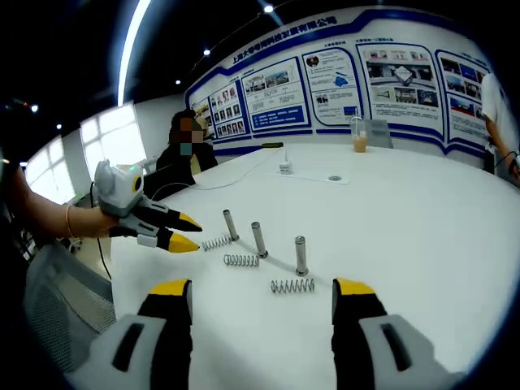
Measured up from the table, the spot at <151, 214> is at 9.1 centimeters.
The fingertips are 7.2 centimeters off the table.
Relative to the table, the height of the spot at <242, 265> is 0.0 centimeters.
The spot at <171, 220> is 6.8 centimeters above the table.
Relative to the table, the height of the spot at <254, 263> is 0.0 centimeters.
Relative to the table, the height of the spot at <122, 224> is 11.0 centimeters.
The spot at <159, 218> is 7.9 centimeters above the table.
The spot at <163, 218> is 7.6 centimeters above the table.
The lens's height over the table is 18.1 centimeters.
